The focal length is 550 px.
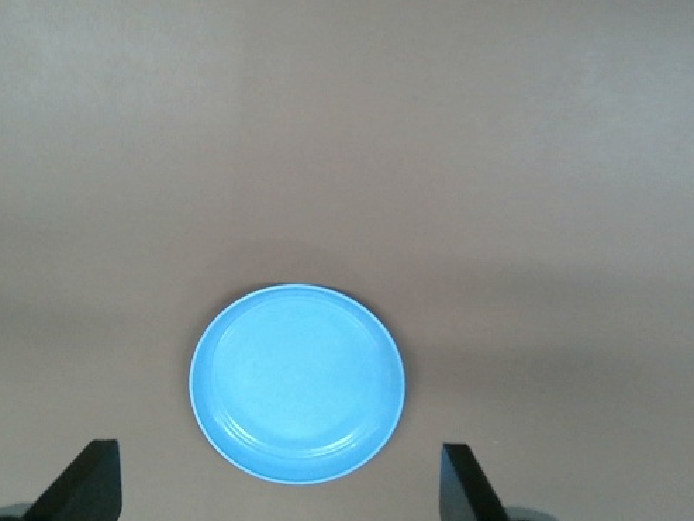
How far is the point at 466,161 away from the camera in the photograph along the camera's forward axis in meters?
0.480

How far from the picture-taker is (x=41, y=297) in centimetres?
49.4

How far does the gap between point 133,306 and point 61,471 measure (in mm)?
194

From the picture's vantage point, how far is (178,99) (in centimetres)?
46.1

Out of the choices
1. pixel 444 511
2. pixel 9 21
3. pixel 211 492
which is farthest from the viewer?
pixel 211 492

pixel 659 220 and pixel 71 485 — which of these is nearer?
pixel 71 485

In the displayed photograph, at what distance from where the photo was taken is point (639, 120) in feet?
1.567

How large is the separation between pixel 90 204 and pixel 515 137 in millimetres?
380

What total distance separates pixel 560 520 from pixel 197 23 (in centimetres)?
58.0

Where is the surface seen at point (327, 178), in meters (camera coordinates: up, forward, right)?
(0.072, 0.479, -0.018)

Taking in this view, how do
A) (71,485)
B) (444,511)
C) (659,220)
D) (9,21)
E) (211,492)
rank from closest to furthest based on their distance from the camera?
(71,485)
(444,511)
(9,21)
(659,220)
(211,492)

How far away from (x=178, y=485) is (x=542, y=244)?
422 mm

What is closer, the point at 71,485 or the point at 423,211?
the point at 71,485

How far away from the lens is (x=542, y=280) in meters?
0.505

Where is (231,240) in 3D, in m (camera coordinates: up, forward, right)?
(0.018, 0.487, -0.104)

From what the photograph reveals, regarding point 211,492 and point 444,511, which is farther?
point 211,492

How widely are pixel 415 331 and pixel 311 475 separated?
0.557 ft

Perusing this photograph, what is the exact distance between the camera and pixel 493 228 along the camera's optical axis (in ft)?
1.618

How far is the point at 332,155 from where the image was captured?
0.475 metres

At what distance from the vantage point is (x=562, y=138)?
479 millimetres

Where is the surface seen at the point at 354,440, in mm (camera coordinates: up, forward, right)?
(-170, 518, 6)

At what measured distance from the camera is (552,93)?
0.471 metres

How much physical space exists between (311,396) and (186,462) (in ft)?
0.480
